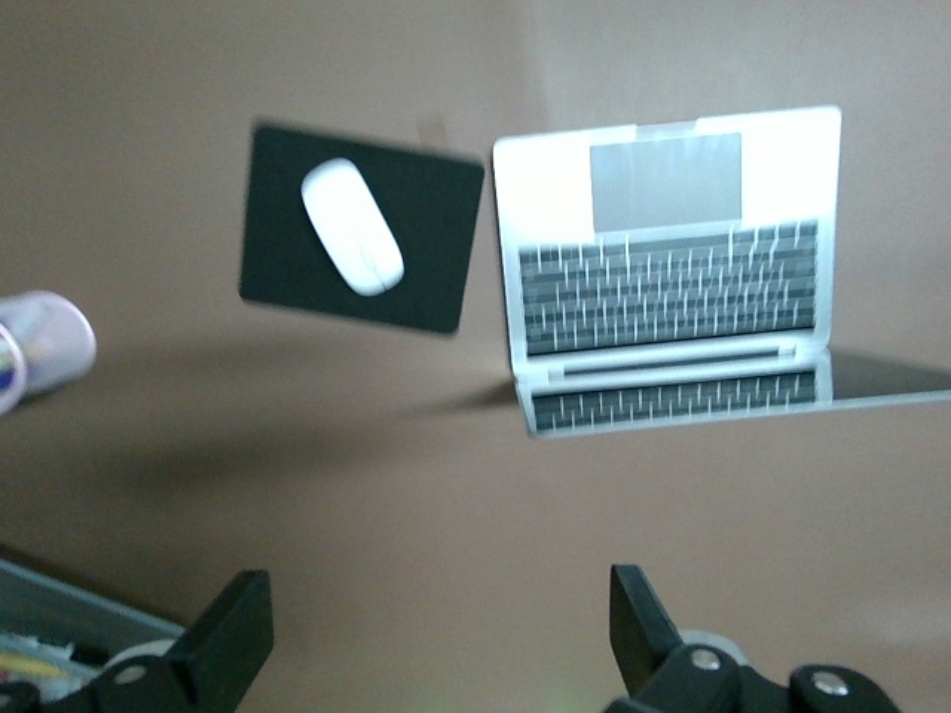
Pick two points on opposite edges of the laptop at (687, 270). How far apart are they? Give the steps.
Physical span ≈ 30.2 cm
Opposite edges: (504, 288), (832, 257)
Span in the image = √((832 − 504)² + (288 − 257)²) = 329 px
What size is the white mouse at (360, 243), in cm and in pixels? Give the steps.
Physical span ≈ 12.4 cm
Opposite edges: (319, 165), (384, 290)
Span in the image = √((384 − 319)² + (290 − 165)²) = 141 px
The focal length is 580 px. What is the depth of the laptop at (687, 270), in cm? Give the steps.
Distance = focal length × physical span / span in the image = 580 × 30.2 / 329 = 53.2 cm
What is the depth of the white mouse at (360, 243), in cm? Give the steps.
Distance = focal length × physical span / span in the image = 580 × 12.4 / 141 = 51.0 cm
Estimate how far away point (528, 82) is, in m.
0.493
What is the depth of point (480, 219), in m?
0.519
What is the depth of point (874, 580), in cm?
60.5
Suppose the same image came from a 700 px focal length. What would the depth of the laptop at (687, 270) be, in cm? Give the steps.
Distance = focal length × physical span / span in the image = 700 × 30.2 / 329 = 64.3 cm
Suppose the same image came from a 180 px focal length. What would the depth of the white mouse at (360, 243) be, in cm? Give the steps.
Distance = focal length × physical span / span in the image = 180 × 12.4 / 141 = 15.8 cm
